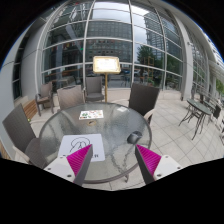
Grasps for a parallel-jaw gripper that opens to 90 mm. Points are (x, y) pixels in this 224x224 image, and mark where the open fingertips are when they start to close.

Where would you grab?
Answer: [[127, 135], [139, 141]]

